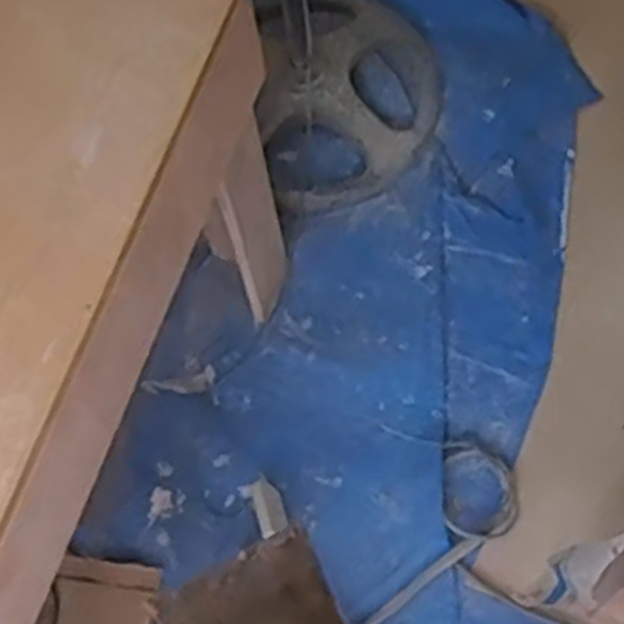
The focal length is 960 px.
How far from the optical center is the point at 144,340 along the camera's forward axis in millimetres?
1165

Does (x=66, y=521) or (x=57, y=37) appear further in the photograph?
(x=57, y=37)

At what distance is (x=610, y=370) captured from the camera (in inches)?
68.83

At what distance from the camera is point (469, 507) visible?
58.61 inches

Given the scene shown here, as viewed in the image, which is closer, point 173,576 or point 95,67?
point 95,67

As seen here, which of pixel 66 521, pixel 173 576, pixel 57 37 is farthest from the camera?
pixel 173 576

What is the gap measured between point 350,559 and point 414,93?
0.87 metres

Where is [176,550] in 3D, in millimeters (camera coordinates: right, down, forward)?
(-216, 378, 1487)

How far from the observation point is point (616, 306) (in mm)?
1759

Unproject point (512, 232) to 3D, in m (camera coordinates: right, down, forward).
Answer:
(0.347, -0.129, 1.703)

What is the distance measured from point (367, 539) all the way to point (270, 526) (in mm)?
163

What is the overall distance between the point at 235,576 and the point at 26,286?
24.05 inches

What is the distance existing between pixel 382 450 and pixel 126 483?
1.373ft

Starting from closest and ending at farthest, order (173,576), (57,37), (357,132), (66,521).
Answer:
(66,521) < (57,37) < (173,576) < (357,132)

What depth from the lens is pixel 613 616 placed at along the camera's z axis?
1337 millimetres

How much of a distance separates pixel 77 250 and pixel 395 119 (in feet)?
2.99

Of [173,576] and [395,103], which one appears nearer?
[173,576]

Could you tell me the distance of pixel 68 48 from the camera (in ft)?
3.83

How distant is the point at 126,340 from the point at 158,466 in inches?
18.64

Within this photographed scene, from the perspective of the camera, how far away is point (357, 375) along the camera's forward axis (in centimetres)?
161.6

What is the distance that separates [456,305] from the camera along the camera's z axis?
1658 millimetres

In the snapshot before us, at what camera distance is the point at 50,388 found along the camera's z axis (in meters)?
0.95

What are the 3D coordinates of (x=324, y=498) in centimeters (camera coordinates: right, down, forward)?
(2.0, 30.3, 152.9)
